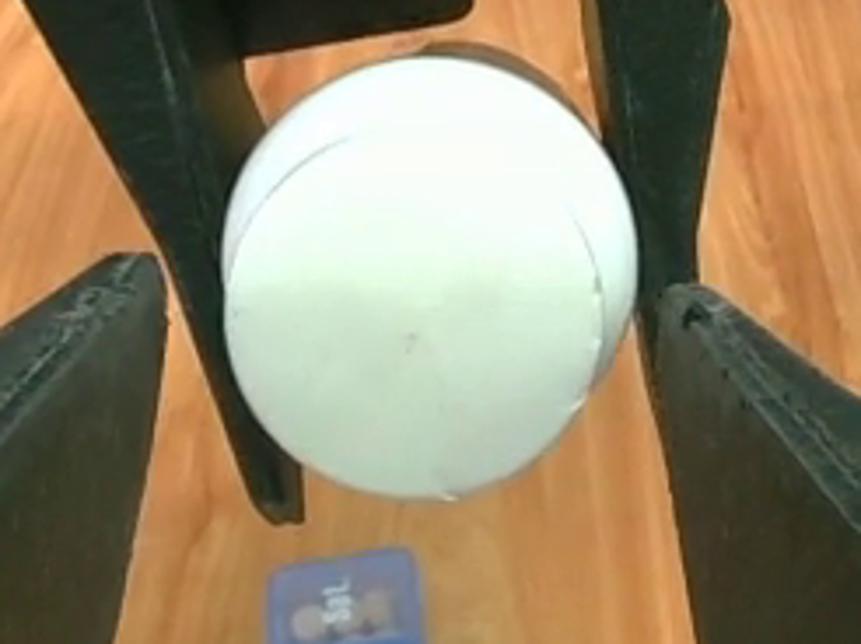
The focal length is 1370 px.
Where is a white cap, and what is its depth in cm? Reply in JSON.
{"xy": [428, 253], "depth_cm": 13.8}
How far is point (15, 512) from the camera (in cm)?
9.6
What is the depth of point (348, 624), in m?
0.34
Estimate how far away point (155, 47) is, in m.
0.17
